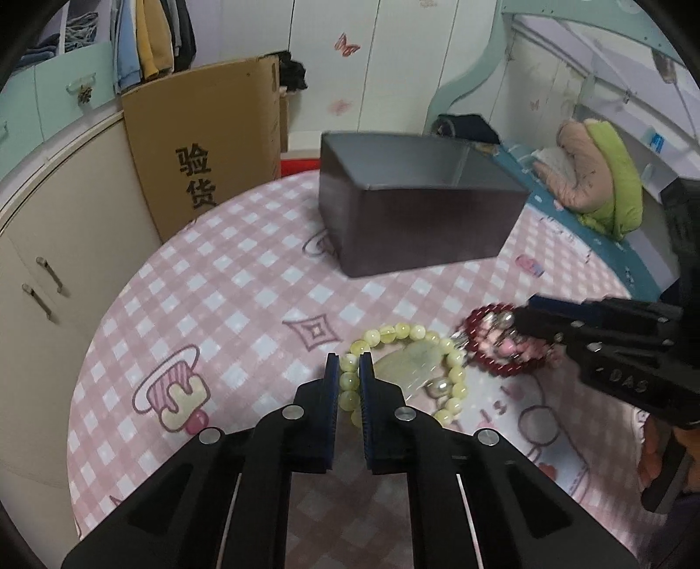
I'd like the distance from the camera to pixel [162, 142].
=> 54.8 centimetres
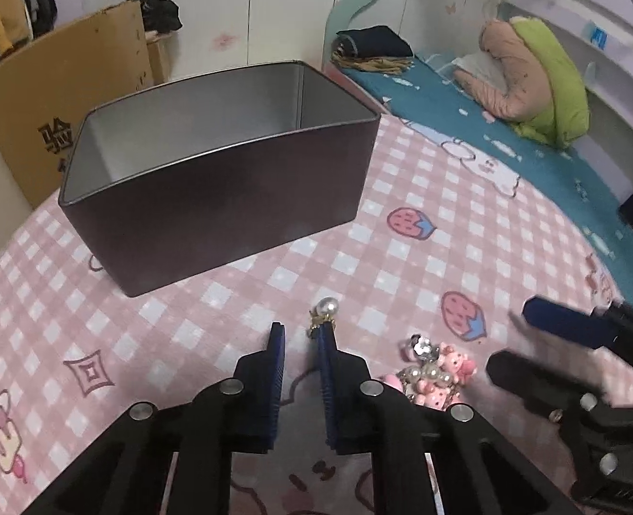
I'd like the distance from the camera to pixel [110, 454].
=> 4.6 centimetres
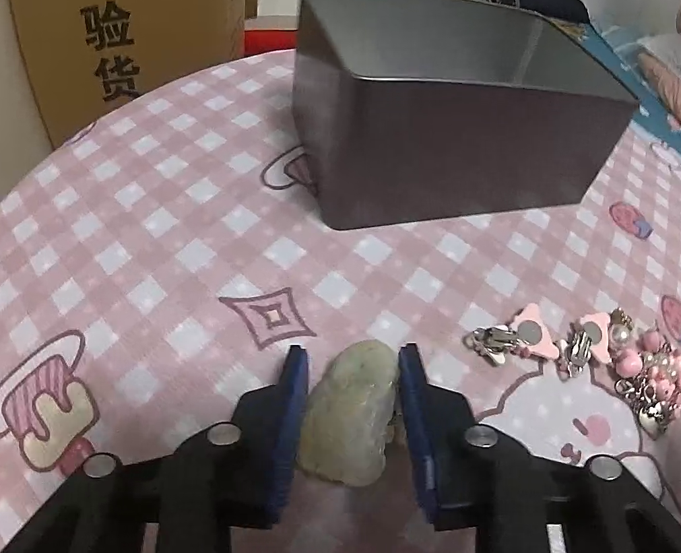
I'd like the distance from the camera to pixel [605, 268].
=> 17.3 centimetres
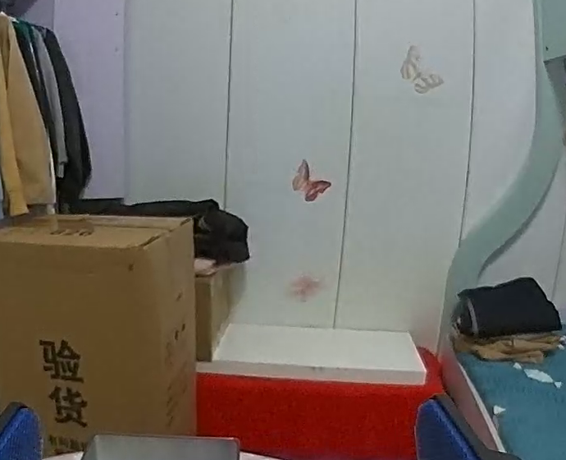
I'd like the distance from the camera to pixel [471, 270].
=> 165.1 centimetres
